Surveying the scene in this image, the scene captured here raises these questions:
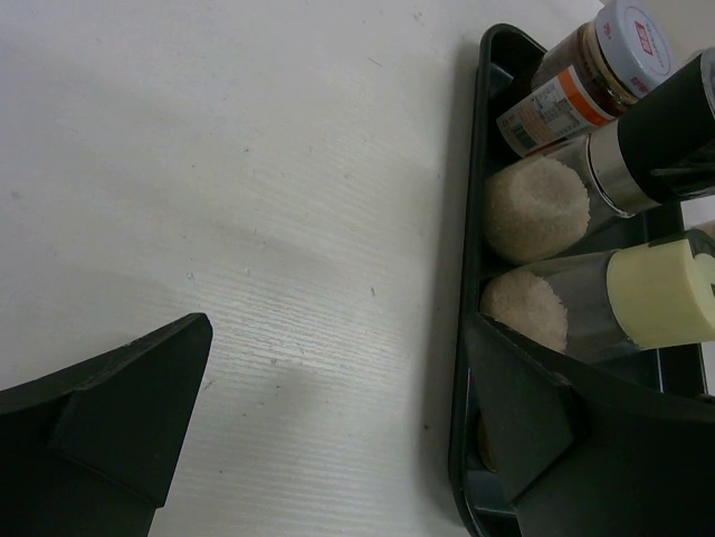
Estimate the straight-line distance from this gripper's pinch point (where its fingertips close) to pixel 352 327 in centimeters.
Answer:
6.4

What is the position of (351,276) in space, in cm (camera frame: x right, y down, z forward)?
(0.1, 0.1, 22.0)

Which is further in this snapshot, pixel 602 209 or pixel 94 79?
pixel 602 209

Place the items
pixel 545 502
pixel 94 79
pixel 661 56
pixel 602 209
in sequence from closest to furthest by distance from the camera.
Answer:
pixel 545 502 → pixel 94 79 → pixel 602 209 → pixel 661 56

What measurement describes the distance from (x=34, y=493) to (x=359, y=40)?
274 millimetres

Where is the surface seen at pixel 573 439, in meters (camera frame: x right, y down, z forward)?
(0.040, 0.029, 0.077)

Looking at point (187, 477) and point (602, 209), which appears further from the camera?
point (602, 209)

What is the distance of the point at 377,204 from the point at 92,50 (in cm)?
14.9

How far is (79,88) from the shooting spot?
0.585 feet

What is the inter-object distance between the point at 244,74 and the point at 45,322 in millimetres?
147

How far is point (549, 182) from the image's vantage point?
0.238 m

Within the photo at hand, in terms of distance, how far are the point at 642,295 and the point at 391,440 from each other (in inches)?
5.05

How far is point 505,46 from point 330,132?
7.04 inches

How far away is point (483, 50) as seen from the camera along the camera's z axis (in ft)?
0.966

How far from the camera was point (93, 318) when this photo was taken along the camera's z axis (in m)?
0.159

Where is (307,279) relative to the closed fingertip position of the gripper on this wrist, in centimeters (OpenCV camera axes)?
(-1.5, -1.5, 5.8)

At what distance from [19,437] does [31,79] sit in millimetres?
164

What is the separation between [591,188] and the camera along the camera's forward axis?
21.9cm

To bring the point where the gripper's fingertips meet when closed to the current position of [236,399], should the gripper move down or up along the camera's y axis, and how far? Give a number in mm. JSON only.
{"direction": "down", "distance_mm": 34}

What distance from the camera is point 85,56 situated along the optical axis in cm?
18.3

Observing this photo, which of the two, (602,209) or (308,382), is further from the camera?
(602,209)

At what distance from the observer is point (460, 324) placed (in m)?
0.232

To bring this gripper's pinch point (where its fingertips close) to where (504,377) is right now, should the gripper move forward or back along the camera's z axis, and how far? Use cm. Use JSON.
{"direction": "back", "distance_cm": 3.8}

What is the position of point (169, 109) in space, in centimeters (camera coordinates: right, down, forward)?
(-8.1, -7.5, 19.5)

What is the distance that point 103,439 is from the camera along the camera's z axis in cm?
8.7

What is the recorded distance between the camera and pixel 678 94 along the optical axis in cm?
17.9

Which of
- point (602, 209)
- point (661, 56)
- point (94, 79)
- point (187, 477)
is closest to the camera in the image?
point (187, 477)
